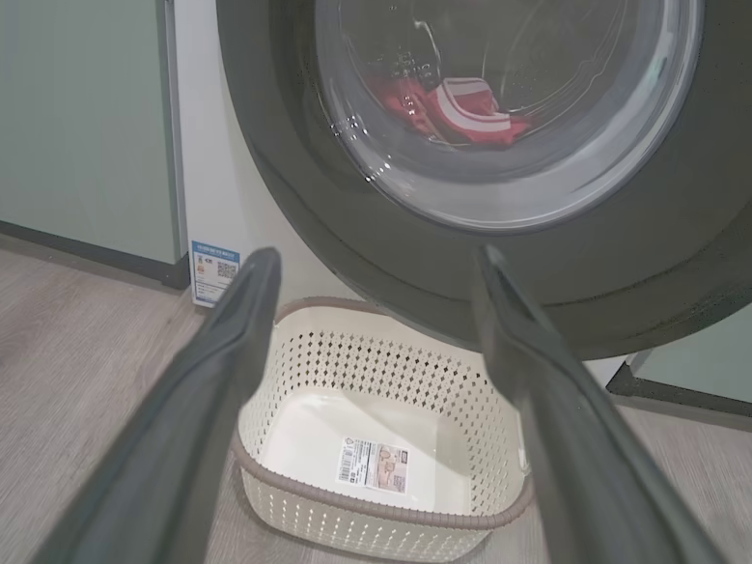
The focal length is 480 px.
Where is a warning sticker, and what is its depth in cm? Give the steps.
Position in the image: (370, 461)
Opposite edges: (340, 459), (407, 471)
Size in pixels = √((407 − 340)² + (471 − 459)²) = 68 px
Physical size ≈ 8.7 cm
Distance = focal length × physical size / size in pixels = 480 × 8.7 / 68 = 61.4 cm
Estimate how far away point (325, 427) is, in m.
0.63
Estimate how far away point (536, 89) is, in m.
0.54
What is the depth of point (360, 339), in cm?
63.3
